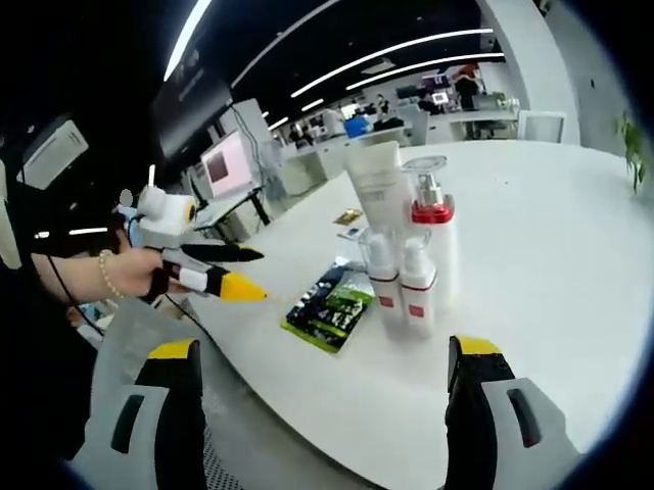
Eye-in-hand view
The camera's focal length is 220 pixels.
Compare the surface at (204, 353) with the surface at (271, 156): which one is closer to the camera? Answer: the surface at (204, 353)
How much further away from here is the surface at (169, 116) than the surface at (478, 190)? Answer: 25.4 cm
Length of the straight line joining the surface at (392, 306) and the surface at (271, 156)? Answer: 391.4 cm
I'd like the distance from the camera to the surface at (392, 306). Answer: 20.3 cm
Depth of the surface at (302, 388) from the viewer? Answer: 20.4 cm
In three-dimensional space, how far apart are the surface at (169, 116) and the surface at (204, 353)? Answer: 97.3 cm
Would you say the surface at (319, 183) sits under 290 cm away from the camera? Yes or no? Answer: no
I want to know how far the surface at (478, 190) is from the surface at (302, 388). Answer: 52.0 cm
